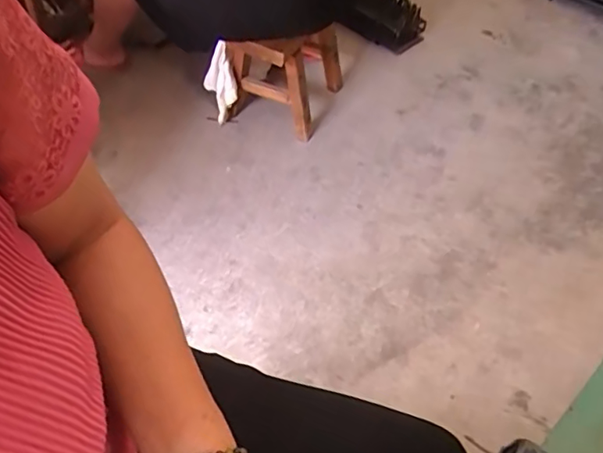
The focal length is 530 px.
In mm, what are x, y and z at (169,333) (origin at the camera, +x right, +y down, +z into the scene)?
(-90, 73, 362)

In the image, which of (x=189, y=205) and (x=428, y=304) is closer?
(x=428, y=304)

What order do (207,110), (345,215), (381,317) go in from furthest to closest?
(207,110)
(345,215)
(381,317)

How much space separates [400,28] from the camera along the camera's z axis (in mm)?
1746

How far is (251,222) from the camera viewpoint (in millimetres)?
1408

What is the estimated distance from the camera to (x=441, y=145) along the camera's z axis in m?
1.520

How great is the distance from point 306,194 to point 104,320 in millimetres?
1092

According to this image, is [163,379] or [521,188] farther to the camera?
[521,188]

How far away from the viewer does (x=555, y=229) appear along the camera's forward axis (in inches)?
54.96

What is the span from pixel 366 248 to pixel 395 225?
10.0cm

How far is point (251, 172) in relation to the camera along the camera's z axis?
4.795 feet

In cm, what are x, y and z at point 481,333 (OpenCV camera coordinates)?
(39.7, 23.5, 117.8)

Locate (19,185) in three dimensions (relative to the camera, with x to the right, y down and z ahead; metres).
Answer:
(-0.140, -0.020, 0.264)

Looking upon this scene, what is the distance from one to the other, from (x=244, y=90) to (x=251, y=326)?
71.9cm

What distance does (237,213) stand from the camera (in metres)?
1.432

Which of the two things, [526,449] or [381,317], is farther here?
[381,317]

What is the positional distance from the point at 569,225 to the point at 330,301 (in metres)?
0.673

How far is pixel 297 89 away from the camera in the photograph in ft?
4.809

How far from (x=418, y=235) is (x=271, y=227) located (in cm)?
36.9

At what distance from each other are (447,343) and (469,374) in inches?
2.97

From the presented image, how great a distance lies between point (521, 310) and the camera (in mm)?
1224

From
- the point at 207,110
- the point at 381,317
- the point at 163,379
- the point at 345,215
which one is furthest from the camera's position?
the point at 207,110

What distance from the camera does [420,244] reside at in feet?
4.309
